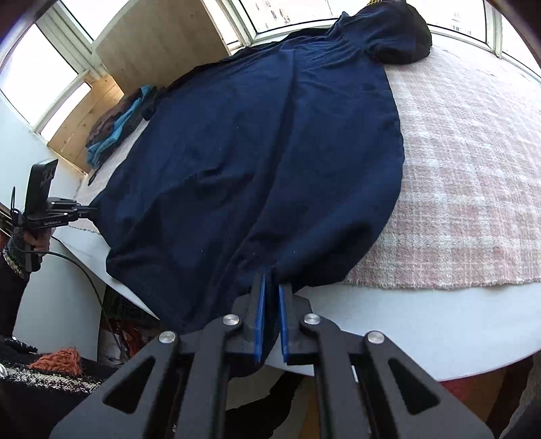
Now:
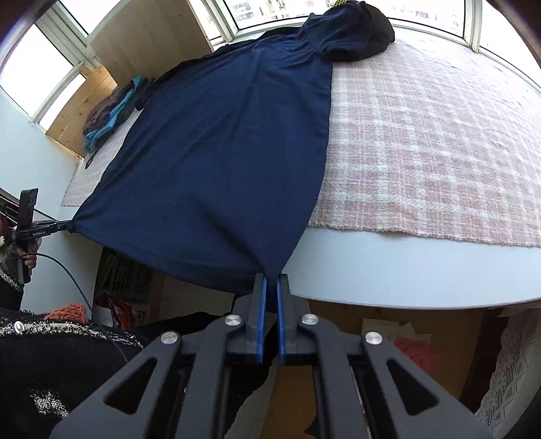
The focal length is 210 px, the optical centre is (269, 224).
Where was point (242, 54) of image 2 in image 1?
[269, 55]
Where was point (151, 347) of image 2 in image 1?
on the gripper
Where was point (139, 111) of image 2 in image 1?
[147, 122]
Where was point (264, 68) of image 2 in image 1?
[300, 67]
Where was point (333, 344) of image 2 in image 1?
on the gripper
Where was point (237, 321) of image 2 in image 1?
on the gripper
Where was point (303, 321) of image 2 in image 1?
on the gripper
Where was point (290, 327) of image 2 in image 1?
on the gripper
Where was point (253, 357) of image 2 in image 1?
on the gripper
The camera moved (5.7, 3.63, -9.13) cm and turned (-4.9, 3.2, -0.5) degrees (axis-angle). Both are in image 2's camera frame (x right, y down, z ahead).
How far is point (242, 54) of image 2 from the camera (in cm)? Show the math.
In image 1: (269, 55)
Lens distortion: too large to triangulate
Depth ≈ 42.3 cm
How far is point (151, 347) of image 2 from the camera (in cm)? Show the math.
In image 1: it moves with the camera, so can't triangulate
Depth ≈ 6.1 cm
